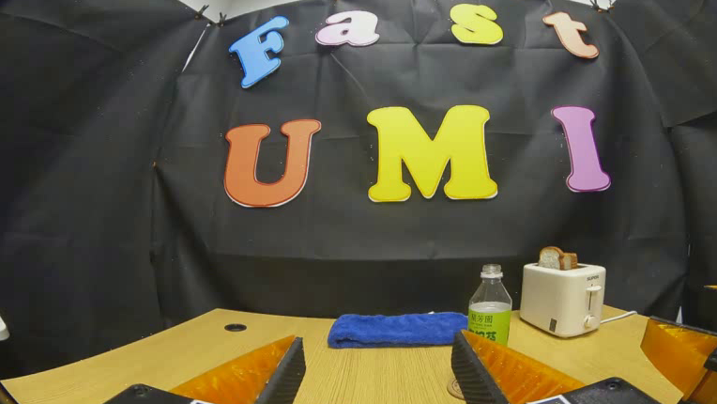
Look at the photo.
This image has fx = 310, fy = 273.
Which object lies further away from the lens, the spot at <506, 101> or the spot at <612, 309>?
The spot at <506, 101>, I'd say.
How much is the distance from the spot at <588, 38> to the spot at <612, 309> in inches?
Roughly 40.7 inches in a straight line.
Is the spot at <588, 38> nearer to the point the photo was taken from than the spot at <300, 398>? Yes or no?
No
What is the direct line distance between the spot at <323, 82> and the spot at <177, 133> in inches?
Just about 20.1 inches.
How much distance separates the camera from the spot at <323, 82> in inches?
The spot at <323, 82> sits about 33.6 inches away.
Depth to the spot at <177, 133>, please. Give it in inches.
I'd say 33.0 inches.
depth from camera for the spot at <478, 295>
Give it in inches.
Estimated at 13.0 inches.
